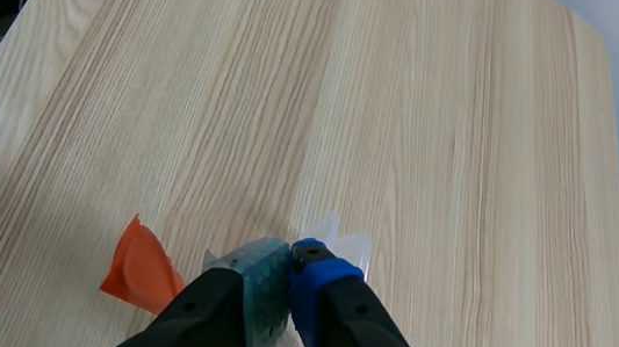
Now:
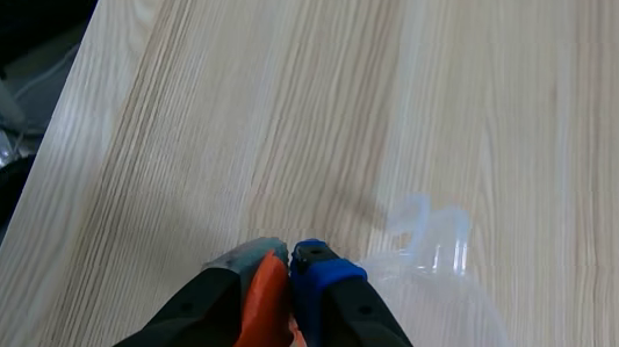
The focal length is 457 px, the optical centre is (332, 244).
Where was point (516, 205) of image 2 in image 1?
[414, 239]
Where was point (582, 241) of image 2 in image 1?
[469, 276]
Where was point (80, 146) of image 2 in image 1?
out of view
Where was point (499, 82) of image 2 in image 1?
[406, 131]
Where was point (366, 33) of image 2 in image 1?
[292, 70]
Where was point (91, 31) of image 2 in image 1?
[16, 26]
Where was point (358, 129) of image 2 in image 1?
[277, 155]
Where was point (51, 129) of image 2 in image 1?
out of view
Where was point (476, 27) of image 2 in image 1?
[390, 80]
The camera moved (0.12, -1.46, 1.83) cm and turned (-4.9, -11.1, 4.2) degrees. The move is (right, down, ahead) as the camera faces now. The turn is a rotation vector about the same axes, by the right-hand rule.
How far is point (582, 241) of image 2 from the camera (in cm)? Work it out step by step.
Same point in image 1: (469, 276)
Lens distortion: small
Without the rotation = (469, 276) rotated by (4.9, 11.1, -4.2) degrees = (573, 223)
Parallax in y = 223 - 241 = -18 px
Pixels from centre = 223 - 244 = -21 px
Depth = (focal length × move down - pixels from centre × move ahead) / parallax = (457 × (-1.46) - (-21) × 1.83) / (-18) = (-667.22 - (-38.43)) / (-18) = -628.79 / (-18) = 34.9 cm
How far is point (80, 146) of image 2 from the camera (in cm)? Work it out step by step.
Same point in image 1: out of view, so can't triangulate
Depth by eye ≈ 26.3 cm
